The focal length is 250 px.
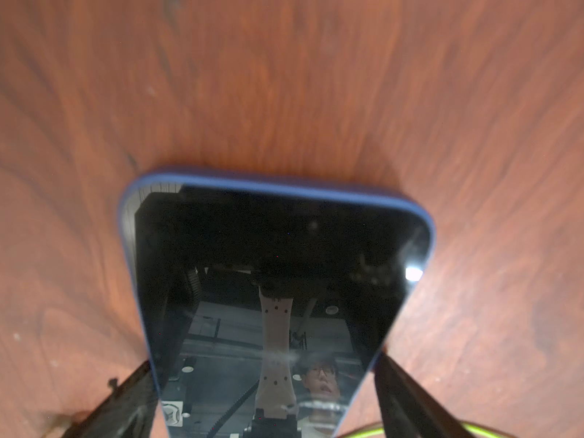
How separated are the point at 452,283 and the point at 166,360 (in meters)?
0.094

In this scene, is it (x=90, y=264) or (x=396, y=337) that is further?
(x=396, y=337)

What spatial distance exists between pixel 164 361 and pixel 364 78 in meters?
0.093

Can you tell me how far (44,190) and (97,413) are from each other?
0.191ft

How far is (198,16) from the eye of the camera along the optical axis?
1.78 inches

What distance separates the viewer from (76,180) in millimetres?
57

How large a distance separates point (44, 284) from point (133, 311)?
2.8 centimetres

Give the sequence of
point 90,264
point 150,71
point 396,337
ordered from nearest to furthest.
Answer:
point 150,71 → point 90,264 → point 396,337

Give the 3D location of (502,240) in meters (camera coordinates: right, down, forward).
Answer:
(0.058, 0.006, 0.074)

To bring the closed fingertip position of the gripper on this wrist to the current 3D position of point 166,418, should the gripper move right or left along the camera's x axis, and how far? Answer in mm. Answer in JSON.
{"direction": "left", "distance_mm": 39}

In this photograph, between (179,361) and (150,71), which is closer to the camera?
(150,71)

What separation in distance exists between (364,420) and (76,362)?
12.9 cm

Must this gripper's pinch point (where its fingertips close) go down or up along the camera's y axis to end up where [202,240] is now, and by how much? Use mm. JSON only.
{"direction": "up", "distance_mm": 48}

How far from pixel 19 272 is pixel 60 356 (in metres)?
0.040

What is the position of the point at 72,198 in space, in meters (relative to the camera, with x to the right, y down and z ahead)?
(-0.058, -0.005, 0.059)

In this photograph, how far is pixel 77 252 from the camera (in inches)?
2.60

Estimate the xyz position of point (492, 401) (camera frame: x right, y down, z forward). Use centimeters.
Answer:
(8.7, 7.4, 11.3)

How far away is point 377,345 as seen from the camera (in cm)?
8.1

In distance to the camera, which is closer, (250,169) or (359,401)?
(250,169)

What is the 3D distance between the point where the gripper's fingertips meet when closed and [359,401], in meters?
0.045

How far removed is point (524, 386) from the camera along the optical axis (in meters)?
0.109

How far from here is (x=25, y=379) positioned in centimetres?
9.2

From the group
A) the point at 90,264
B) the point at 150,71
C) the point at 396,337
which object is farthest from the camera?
the point at 396,337

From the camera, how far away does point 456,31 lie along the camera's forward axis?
50 millimetres

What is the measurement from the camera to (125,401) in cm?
6.7

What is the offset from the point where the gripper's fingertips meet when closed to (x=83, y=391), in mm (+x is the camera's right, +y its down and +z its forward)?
(-83, 18, 4)

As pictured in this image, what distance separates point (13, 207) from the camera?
59 mm
